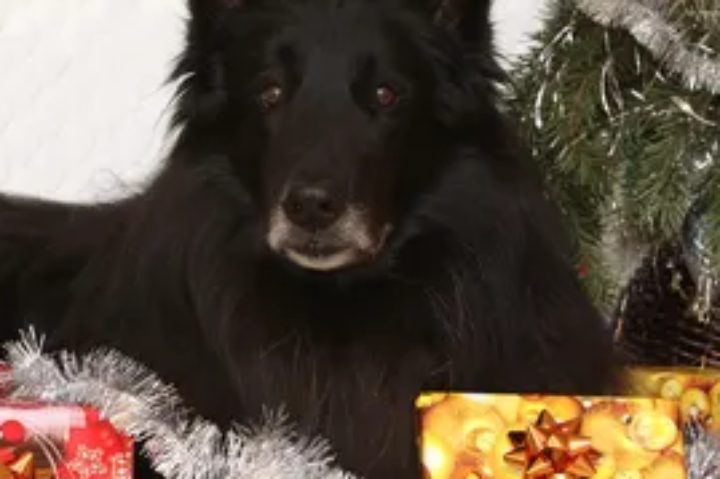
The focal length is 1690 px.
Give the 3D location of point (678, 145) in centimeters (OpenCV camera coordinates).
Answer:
(43, -13, 237)

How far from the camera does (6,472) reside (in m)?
1.84

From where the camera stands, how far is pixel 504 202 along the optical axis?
2089mm

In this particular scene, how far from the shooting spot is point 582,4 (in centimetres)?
246

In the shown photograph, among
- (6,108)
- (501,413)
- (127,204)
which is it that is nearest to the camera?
(501,413)

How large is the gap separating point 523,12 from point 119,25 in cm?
68

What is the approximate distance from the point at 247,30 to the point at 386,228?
320 mm

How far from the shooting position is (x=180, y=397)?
2.04m

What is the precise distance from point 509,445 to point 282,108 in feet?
1.59

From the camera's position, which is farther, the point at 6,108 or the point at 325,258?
the point at 6,108

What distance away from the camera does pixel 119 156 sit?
287cm

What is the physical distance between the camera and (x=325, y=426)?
2.02 m

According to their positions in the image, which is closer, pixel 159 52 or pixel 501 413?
pixel 501 413

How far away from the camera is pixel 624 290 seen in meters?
2.71

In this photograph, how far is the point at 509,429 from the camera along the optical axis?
6.23ft

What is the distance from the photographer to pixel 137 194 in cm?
229

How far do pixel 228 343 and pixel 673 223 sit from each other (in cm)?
68

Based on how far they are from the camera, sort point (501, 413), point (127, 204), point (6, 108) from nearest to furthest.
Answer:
1. point (501, 413)
2. point (127, 204)
3. point (6, 108)

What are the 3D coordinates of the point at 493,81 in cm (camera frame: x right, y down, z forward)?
(17, -20, 214)

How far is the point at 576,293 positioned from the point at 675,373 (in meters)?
0.28

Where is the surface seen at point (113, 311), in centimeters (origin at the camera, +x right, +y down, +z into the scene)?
(-32, 9, 215)

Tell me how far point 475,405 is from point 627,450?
0.18m
